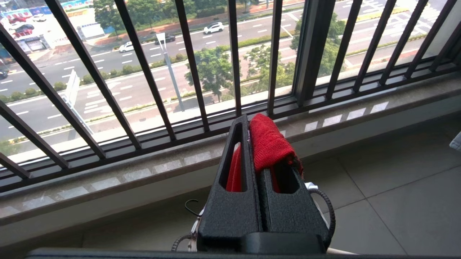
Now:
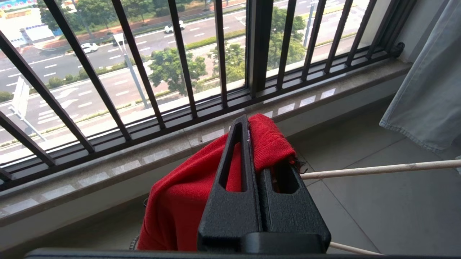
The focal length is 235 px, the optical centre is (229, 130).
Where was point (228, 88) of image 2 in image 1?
[275, 94]
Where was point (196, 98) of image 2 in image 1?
[242, 102]
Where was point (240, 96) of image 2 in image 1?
[286, 104]
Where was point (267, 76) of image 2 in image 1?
[317, 84]
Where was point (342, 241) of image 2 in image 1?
out of view
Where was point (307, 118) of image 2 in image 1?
[351, 130]
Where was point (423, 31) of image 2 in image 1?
out of view
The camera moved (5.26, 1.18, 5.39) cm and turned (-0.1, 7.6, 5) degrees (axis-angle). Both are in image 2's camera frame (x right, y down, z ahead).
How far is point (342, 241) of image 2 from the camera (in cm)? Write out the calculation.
In image 1: out of view, so can't triangulate
Depth ≈ 85.7 cm
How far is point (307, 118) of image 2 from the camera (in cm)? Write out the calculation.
In image 1: (351, 130)
Lens distortion: small
Without the rotation = (351, 130) rotated by (0.1, -7.6, -5) degrees = (313, 121)
Disparity in x = 313 - 307 = 6 px, too small to triangulate
Depth ≈ 98.9 cm
